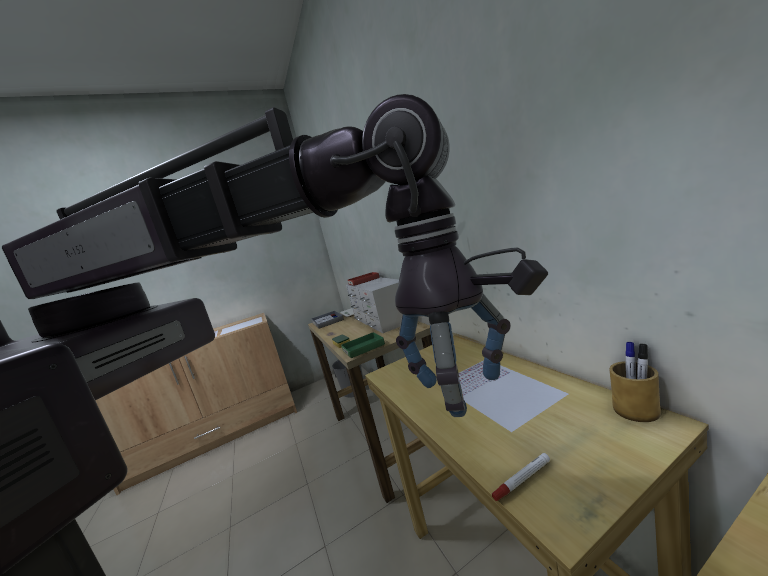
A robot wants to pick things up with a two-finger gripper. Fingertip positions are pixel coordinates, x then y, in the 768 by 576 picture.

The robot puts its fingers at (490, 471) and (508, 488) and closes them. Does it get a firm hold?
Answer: No

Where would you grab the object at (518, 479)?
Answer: [[514, 465], [540, 488]]

